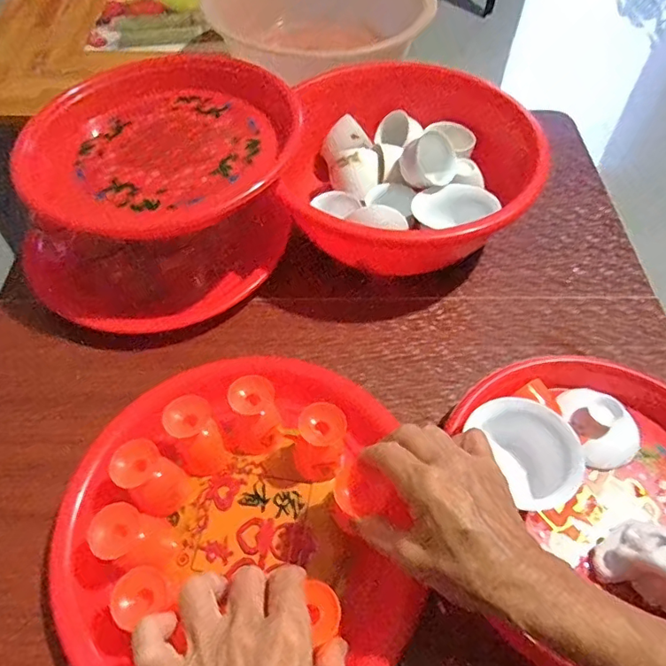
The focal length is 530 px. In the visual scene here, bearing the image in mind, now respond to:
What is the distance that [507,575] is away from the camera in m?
0.27

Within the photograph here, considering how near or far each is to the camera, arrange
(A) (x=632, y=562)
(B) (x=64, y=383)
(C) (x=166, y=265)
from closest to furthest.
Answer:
(A) (x=632, y=562) → (B) (x=64, y=383) → (C) (x=166, y=265)

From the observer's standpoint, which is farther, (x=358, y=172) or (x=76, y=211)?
(x=358, y=172)

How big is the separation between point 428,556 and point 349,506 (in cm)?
6.2

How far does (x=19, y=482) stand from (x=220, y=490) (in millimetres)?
157

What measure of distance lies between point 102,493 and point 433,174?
0.43 m

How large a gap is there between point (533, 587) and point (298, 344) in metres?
0.29

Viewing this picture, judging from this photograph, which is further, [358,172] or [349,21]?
[349,21]

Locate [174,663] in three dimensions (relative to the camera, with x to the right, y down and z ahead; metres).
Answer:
(-0.077, 0.160, 0.255)

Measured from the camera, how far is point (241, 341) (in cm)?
49.2

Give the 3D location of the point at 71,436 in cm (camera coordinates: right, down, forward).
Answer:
(-21.5, 8.5, 43.3)

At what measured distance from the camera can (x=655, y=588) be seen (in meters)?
0.35

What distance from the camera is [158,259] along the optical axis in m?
0.51

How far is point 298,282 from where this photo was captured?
523mm

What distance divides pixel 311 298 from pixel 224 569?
0.26m

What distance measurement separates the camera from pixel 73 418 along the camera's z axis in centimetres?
44.2

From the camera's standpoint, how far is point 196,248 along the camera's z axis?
513mm

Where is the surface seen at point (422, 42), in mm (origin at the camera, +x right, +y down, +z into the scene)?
(337, -1088, 1979)

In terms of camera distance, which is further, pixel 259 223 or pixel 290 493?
pixel 259 223

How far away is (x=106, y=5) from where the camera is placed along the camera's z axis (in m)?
0.92

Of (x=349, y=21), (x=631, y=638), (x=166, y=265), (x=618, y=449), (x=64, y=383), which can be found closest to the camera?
(x=631, y=638)

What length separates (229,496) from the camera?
403 millimetres

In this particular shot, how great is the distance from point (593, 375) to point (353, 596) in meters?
0.27
